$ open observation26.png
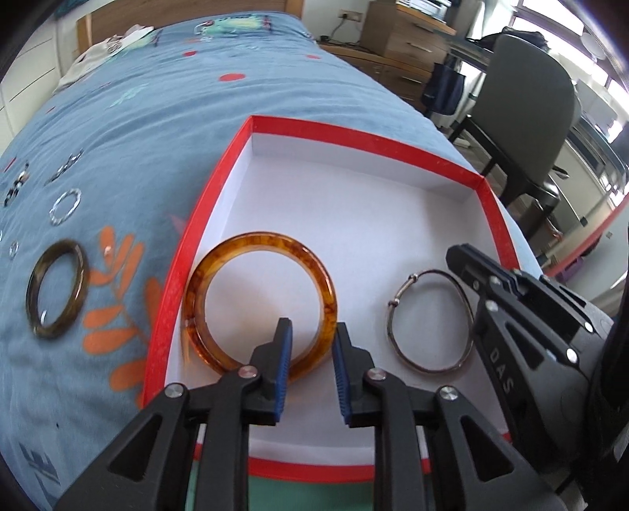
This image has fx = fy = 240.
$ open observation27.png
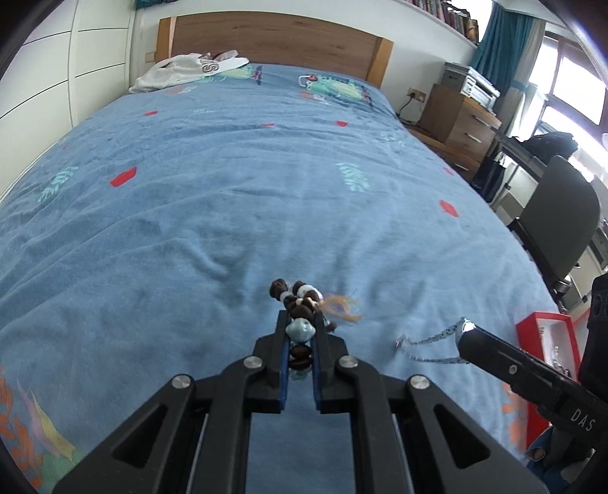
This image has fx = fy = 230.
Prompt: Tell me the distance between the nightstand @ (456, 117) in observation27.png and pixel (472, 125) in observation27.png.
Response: Estimated: 16.7 centimeters.

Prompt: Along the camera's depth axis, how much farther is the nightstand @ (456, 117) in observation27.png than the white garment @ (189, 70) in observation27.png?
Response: Around 35.7 centimeters, I think.

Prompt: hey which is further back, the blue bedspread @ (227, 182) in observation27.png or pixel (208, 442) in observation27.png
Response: The more distant is the blue bedspread @ (227, 182) in observation27.png.

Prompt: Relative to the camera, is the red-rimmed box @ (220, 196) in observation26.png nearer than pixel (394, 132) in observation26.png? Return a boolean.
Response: true

